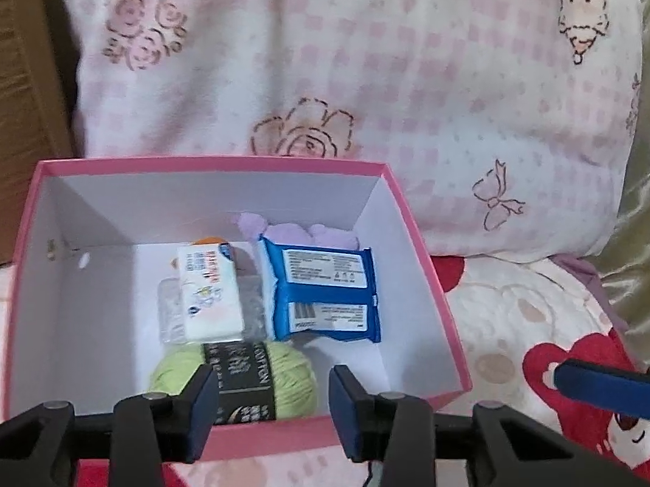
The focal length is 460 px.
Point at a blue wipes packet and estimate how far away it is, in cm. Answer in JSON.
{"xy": [324, 290], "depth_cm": 35.3}
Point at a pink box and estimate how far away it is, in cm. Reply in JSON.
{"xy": [427, 283], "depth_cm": 31.6}
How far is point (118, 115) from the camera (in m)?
0.341
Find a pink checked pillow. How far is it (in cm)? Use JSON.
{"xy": [355, 47], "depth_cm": 33.3}
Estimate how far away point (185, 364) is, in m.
0.282
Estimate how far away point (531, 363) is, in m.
0.400
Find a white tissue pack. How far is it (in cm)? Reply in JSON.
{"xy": [208, 295], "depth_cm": 32.9}
